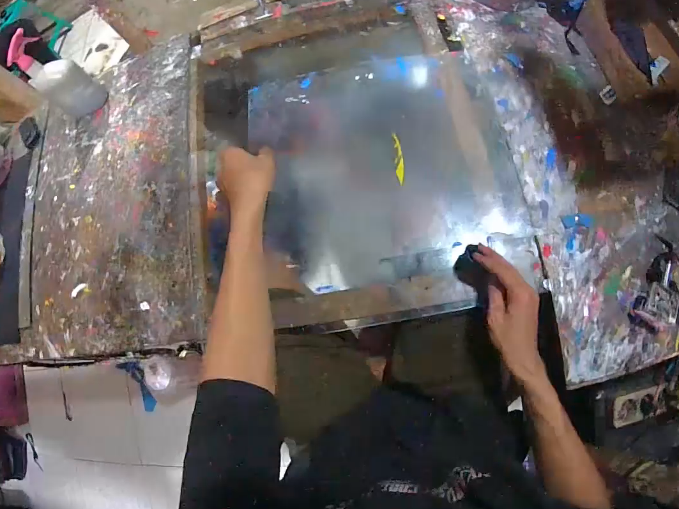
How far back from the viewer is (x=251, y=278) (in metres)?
0.418

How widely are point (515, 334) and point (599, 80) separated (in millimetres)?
470

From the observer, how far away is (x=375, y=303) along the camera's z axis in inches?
20.57

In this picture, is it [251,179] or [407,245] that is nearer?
[251,179]

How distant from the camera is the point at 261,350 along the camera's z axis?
0.389 meters

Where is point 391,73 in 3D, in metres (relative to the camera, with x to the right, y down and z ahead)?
(0.086, -0.289, 0.575)

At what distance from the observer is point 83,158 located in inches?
25.49

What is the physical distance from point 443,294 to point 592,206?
0.263 meters

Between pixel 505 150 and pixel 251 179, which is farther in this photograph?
pixel 505 150

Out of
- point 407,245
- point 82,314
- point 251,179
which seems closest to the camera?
point 251,179

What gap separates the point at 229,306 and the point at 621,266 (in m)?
0.519

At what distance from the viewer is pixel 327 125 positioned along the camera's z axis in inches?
22.80

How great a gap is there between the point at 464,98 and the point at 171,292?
1.750ft

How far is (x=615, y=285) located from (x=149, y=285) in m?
0.692

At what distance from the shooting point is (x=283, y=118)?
59.8 centimetres

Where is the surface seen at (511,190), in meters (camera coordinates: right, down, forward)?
(0.242, -0.093, 0.511)

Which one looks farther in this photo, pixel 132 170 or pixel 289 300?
pixel 132 170

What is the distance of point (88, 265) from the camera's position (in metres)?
0.596

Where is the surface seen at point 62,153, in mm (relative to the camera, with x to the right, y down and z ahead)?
(-582, -229, 663)

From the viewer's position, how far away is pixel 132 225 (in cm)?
59.0

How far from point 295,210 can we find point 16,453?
1.633 metres

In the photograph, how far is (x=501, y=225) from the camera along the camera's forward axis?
502 millimetres

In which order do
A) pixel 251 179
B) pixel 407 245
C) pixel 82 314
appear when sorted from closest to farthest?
pixel 251 179 → pixel 407 245 → pixel 82 314
